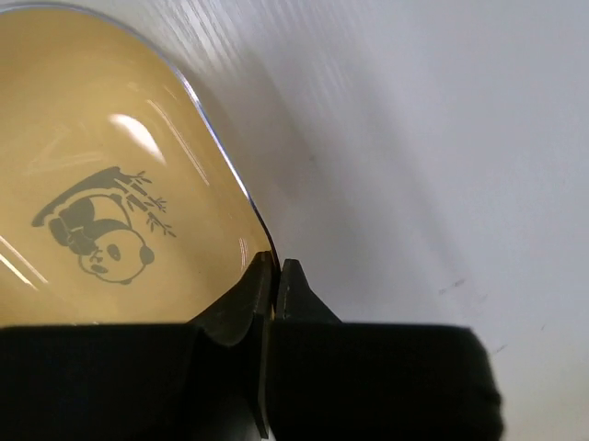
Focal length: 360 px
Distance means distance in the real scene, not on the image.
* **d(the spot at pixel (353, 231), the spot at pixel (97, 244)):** 0.120 m
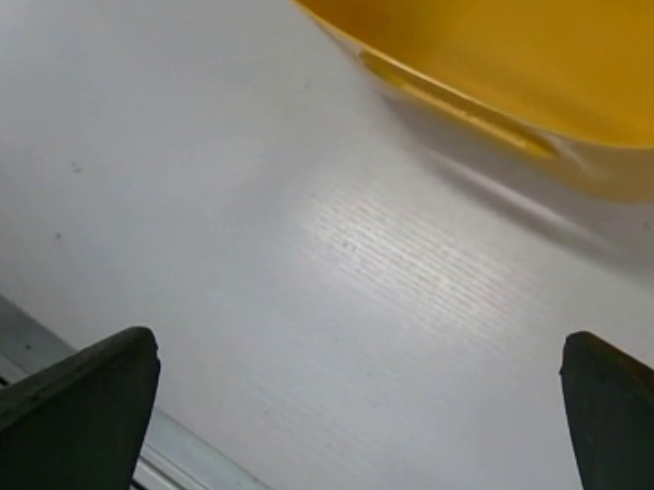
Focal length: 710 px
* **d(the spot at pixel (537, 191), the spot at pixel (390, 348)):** 0.102 m
